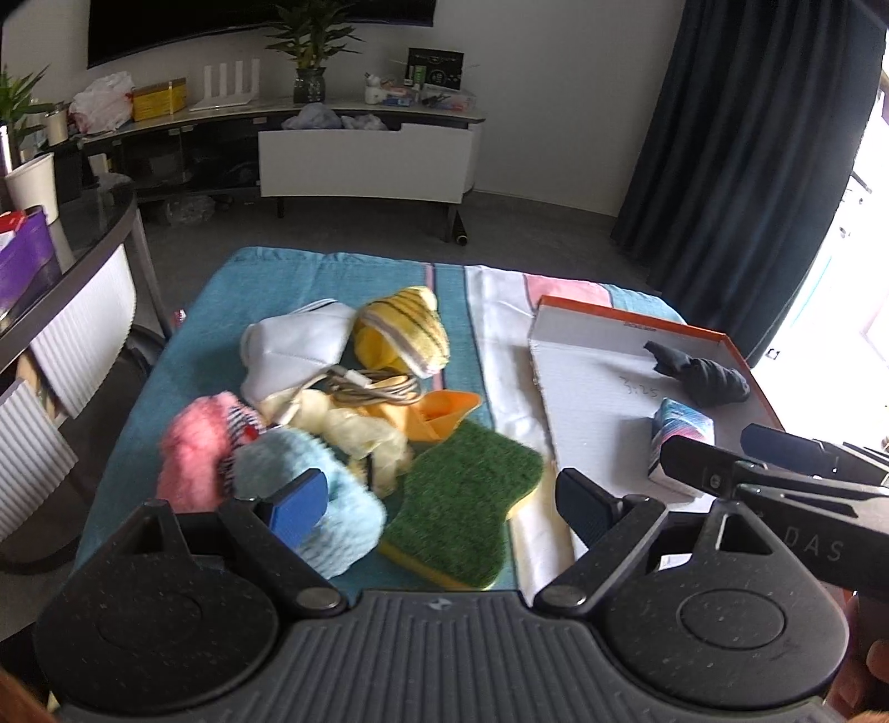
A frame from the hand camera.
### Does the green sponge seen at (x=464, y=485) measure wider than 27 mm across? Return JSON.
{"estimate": true}

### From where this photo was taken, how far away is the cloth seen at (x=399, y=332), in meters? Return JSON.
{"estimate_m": 0.26}

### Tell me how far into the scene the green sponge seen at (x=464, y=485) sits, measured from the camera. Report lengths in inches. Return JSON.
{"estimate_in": 8}

